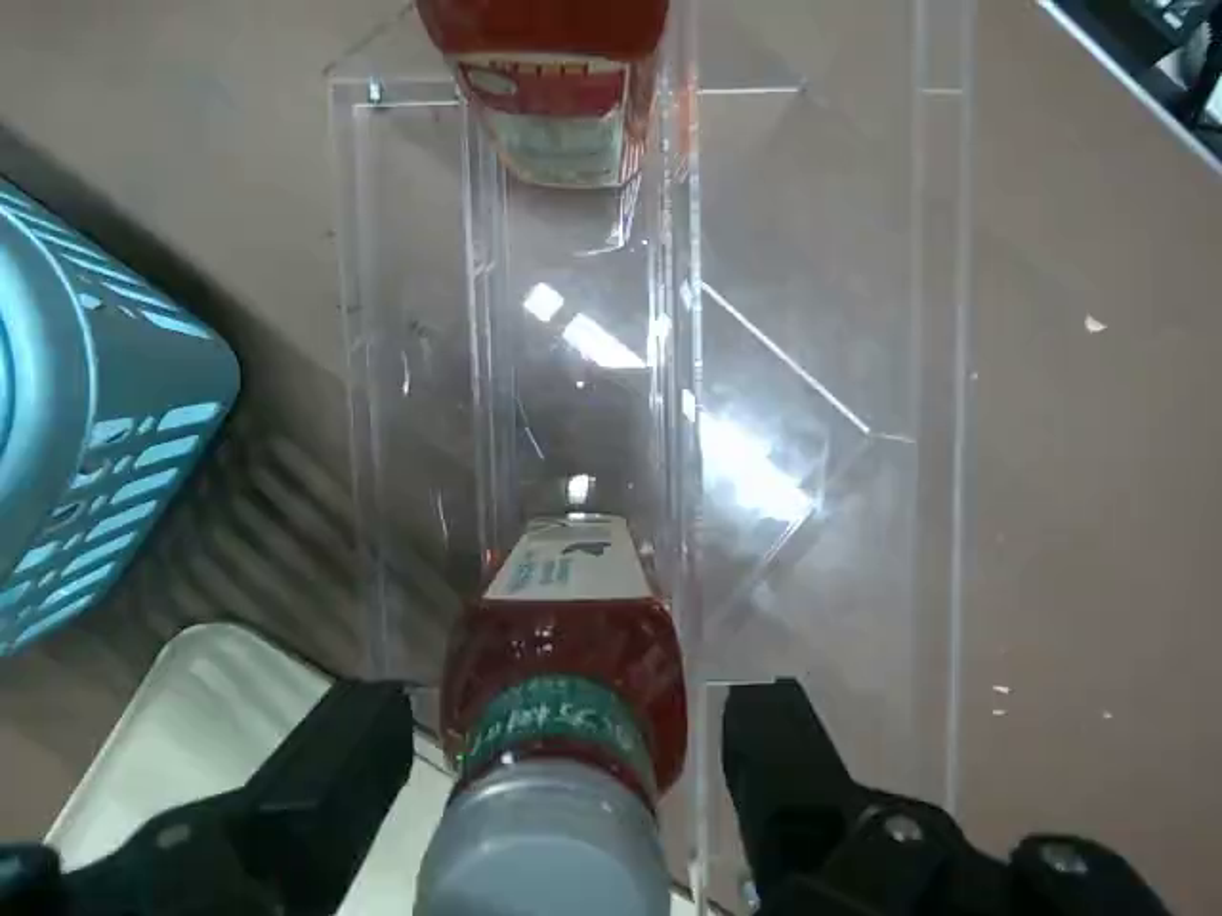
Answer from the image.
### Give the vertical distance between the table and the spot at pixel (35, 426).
About 0.178 m

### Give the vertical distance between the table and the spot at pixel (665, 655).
About 0.200 m

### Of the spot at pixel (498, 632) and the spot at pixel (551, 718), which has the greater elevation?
The spot at pixel (551, 718)

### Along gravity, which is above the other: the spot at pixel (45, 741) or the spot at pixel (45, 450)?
The spot at pixel (45, 450)

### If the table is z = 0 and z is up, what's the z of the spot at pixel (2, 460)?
About 0.180 m

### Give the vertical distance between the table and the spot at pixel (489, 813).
About 0.270 m

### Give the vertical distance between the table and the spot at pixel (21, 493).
About 0.176 m

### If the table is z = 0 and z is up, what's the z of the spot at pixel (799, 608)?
About 0.000 m

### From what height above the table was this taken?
About 0.378 m

